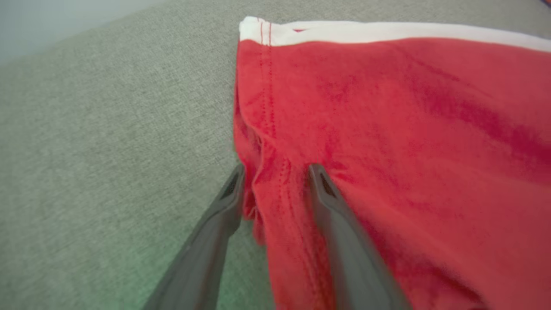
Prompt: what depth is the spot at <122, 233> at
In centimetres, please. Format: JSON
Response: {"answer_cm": 8.8}

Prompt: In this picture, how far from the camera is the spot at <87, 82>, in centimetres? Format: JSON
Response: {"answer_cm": 11.5}

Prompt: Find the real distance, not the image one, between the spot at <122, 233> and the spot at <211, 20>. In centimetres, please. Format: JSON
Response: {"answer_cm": 14.9}

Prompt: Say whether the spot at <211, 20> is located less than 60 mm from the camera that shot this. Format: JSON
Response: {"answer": false}

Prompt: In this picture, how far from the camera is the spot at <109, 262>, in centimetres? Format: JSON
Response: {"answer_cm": 8.3}

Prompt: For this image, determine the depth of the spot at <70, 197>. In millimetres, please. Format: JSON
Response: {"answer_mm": 90}

